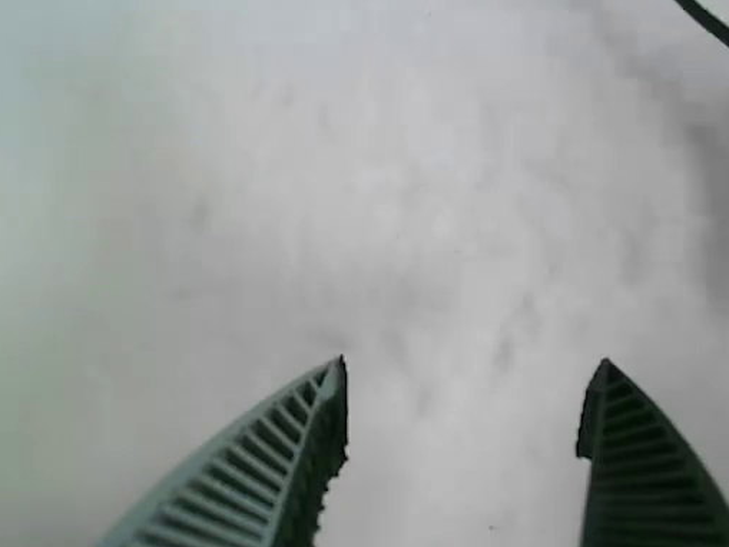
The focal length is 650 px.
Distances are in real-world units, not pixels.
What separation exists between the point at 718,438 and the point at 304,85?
149mm

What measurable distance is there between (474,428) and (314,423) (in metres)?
0.073

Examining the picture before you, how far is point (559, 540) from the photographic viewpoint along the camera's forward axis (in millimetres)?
162

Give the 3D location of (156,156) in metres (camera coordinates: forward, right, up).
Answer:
(0.196, -0.062, 0.035)

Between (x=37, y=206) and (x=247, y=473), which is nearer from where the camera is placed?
(x=247, y=473)

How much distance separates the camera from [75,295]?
0.620 ft

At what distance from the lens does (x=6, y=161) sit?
20.1 cm

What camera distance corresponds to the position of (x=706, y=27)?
178 mm

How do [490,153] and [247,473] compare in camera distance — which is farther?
[490,153]

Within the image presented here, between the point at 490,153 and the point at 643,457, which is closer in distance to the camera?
the point at 643,457

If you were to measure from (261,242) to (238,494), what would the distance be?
0.339ft

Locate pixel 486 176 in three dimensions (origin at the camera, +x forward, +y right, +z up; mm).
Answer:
(182, 35, 27)

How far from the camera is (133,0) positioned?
8.24 inches

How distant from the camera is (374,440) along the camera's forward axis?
0.174 m

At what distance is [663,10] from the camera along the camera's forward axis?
0.183 meters

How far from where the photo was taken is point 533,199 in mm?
179

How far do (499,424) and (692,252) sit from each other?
6.8 centimetres

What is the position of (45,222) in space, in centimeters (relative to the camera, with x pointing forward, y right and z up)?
(19.5, -9.4, 1.5)

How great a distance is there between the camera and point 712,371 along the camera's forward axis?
16.3 centimetres

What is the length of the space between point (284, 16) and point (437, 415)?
0.426 feet

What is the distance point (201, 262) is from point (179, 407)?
4.1cm
